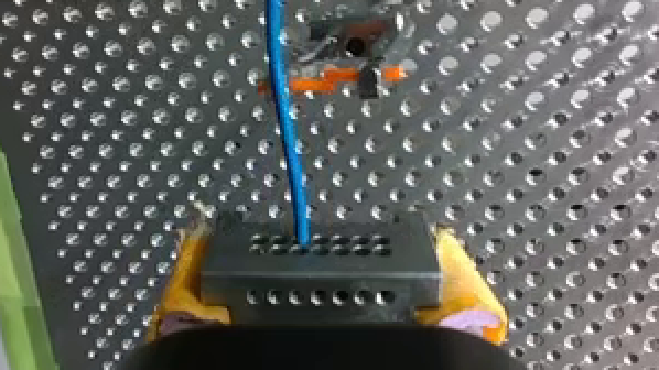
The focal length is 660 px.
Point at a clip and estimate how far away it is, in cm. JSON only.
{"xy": [351, 38], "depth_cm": 20.7}
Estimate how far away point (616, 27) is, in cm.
29.9
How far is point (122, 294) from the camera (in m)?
0.43
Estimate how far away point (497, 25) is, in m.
0.31
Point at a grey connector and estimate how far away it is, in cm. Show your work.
Pixel: (318, 258)
Opposite edges: (201, 267), (437, 267)
Size in pixels = 437 − 201 = 236 px
Real size ≈ 4.0 cm
Depth = focal length × real size ÷ size in pixels = 660 × 4.0 ÷ 236 = 11.2 cm
